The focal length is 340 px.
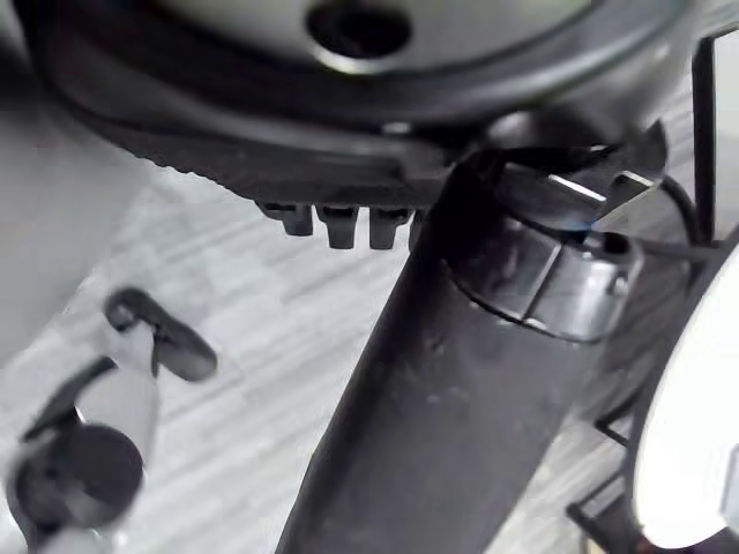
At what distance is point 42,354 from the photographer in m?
0.55

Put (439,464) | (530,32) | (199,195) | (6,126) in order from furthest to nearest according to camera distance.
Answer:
(199,195) → (6,126) → (439,464) → (530,32)

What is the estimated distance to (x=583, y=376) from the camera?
2.38 inches

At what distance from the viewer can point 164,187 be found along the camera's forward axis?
1.752 feet

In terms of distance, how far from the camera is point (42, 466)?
0.28 m

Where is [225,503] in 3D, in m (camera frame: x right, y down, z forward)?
(-0.342, 0.447, 0.747)

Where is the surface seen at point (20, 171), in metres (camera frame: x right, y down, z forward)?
(-0.132, -0.045, 0.123)

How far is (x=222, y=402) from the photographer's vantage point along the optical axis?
0.67 m

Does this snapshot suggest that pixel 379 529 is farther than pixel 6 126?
No

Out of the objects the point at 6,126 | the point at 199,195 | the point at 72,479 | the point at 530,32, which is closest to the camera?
the point at 530,32

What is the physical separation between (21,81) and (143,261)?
51.6 centimetres

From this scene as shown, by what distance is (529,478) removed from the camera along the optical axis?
63 millimetres

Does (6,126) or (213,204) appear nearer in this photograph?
(6,126)

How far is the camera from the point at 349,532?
64 millimetres

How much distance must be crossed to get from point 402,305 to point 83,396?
1.326ft

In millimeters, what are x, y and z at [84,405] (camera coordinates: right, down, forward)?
(-283, 104, 326)

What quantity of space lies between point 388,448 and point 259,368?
0.66 metres

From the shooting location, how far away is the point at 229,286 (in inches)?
23.89

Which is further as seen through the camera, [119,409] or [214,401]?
[214,401]

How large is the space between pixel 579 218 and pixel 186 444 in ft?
2.62

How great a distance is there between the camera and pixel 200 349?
24.09 inches

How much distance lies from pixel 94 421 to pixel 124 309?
0.930ft

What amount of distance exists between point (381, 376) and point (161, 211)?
61.0 centimetres
